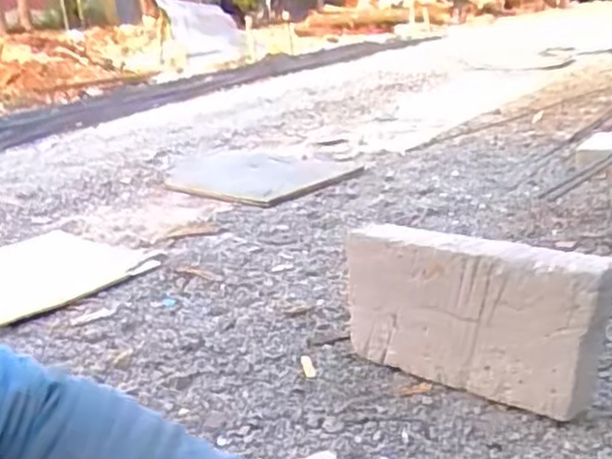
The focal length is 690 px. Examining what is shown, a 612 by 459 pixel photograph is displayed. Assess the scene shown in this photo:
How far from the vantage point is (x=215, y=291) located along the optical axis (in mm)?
1332

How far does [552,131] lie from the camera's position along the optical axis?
248.1 centimetres

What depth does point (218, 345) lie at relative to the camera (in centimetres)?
112.8

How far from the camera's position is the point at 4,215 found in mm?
2000

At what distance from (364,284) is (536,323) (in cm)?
26.6

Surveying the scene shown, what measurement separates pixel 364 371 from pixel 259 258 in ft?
1.690

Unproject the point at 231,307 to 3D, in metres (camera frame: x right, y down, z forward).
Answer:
(-0.134, 0.141, 1.259)

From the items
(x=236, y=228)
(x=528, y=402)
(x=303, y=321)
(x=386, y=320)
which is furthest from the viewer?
(x=236, y=228)

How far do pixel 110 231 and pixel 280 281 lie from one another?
61.5cm

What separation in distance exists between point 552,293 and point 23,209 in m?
1.667

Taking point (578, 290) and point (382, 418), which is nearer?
point (578, 290)

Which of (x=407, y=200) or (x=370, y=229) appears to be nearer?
(x=370, y=229)

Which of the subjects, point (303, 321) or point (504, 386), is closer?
point (504, 386)

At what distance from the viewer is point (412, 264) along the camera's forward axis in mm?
919

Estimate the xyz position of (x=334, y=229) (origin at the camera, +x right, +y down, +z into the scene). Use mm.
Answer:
(64, 1, 1557)

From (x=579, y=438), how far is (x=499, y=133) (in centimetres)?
177.8

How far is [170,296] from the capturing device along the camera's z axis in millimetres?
1329

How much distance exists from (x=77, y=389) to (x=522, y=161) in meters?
1.841

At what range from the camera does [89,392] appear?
370 millimetres

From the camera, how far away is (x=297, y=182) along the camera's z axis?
7.053ft

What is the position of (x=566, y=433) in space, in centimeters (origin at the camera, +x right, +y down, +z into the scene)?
(30.8, 24.1, 81.2)

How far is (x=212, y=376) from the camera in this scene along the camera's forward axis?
1.032 m

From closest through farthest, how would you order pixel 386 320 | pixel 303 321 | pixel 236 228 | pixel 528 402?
pixel 528 402, pixel 386 320, pixel 303 321, pixel 236 228
